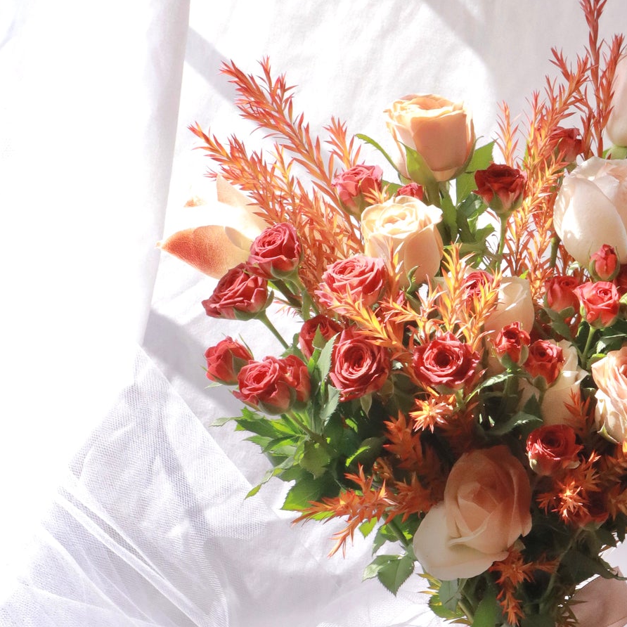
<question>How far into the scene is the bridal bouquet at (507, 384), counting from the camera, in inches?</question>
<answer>It's 28.2 inches away.</answer>
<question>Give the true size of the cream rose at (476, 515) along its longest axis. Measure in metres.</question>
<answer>Around 0.065 metres long.</answer>
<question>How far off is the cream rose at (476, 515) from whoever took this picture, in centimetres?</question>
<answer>69.8 centimetres from the camera.</answer>
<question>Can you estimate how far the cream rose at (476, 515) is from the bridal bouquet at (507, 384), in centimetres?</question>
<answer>I get 6.3 centimetres.</answer>
